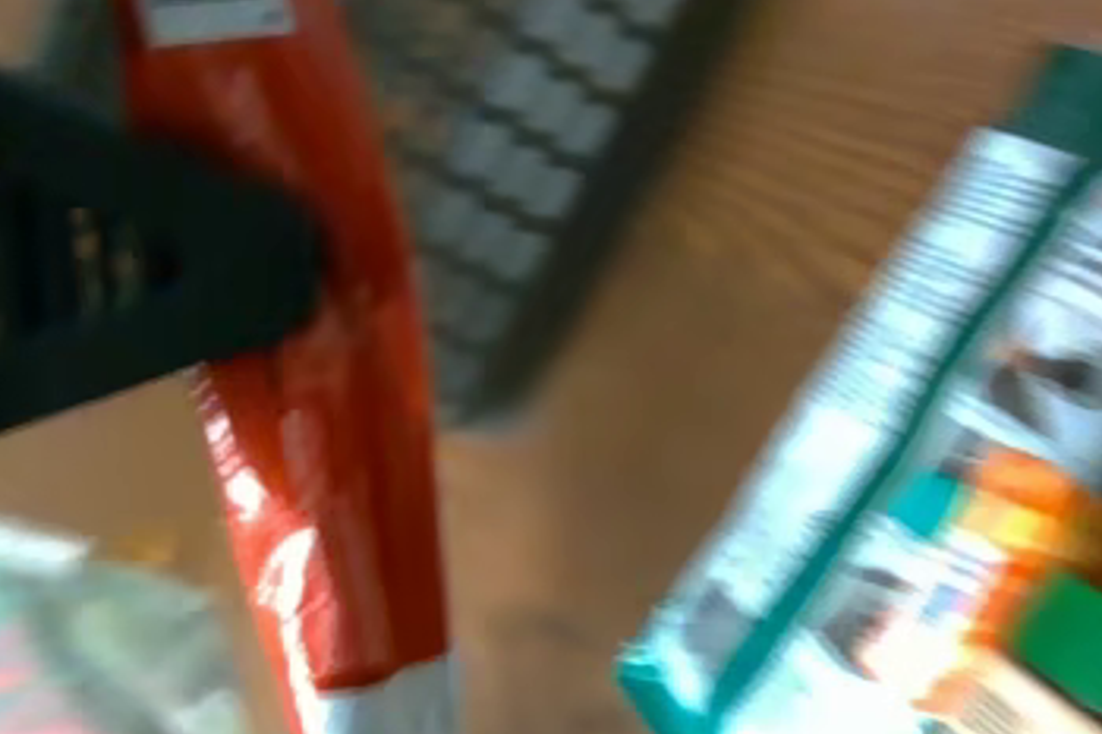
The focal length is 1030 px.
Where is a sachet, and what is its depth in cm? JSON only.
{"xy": [325, 458], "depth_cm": 12.4}
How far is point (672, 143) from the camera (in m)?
0.553
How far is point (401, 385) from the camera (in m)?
0.127
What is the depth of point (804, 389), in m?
0.419
